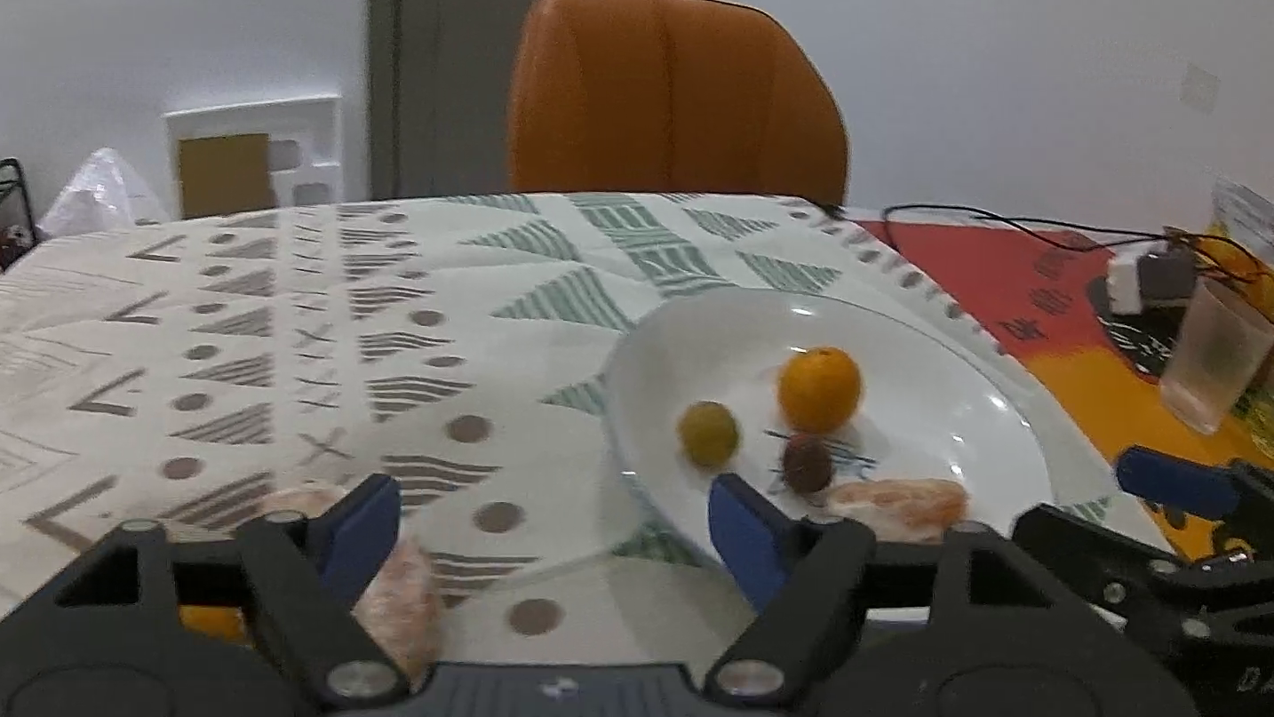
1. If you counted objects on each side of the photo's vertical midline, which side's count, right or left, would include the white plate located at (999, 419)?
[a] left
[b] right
b
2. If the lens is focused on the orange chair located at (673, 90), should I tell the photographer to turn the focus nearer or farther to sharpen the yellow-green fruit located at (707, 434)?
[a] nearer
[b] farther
a
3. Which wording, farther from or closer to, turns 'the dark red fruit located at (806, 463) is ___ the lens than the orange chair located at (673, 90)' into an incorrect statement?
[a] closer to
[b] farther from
b
